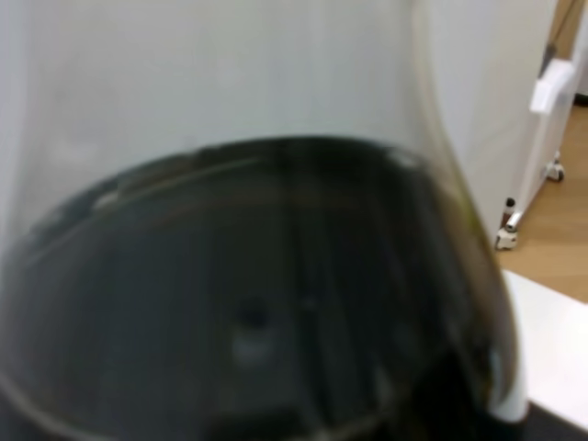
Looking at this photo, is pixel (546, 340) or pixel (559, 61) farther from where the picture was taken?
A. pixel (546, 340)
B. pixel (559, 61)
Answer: B
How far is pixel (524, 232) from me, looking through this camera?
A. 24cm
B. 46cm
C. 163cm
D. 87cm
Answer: C
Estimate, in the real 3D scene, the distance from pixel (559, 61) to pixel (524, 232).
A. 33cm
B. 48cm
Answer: B
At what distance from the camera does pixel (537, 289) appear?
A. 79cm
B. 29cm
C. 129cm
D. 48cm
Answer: D
